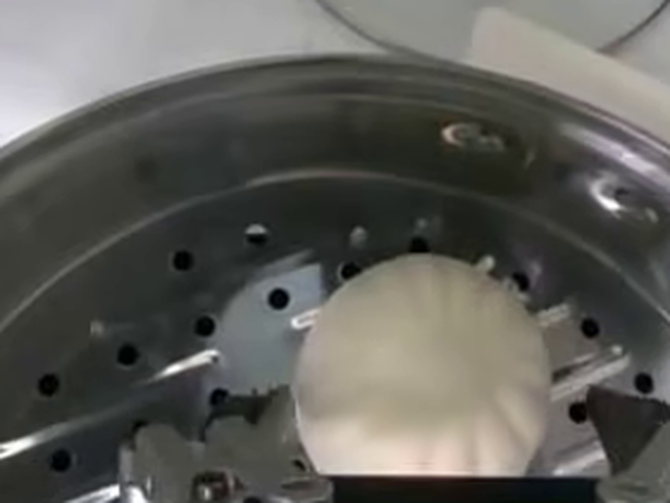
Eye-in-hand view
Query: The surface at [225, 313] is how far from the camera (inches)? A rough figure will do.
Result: It's roughly 10 in from the lens.
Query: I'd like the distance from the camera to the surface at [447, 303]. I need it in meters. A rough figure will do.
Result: 0.23 m, roughly.
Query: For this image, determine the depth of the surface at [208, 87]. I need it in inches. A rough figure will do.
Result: Maybe 8 in.
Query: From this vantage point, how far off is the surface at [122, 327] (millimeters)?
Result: I'd estimate 252 mm.
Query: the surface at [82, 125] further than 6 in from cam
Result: Yep
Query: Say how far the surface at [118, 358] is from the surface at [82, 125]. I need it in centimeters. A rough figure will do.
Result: I'd say 9 cm.
